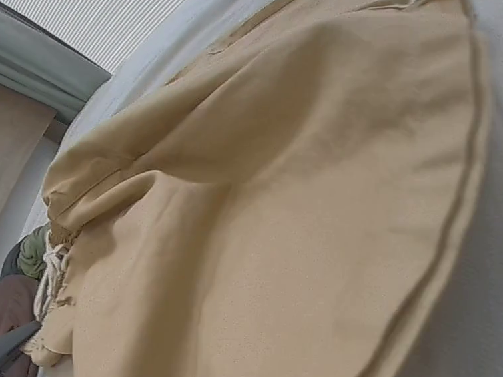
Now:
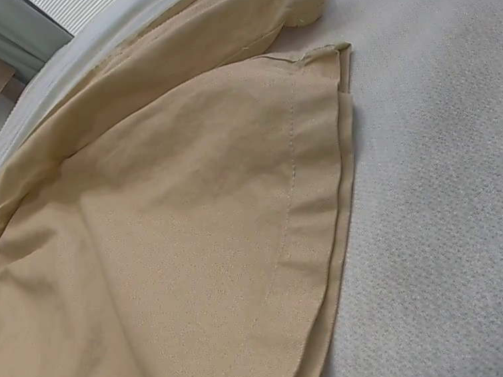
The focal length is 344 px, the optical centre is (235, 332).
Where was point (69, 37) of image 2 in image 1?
[108, 74]
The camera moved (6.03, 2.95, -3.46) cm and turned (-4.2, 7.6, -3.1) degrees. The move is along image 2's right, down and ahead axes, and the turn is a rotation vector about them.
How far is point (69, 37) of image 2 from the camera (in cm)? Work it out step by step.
Same point in image 1: (108, 74)
Lens distortion: too large to triangulate
Depth ≈ 94.6 cm
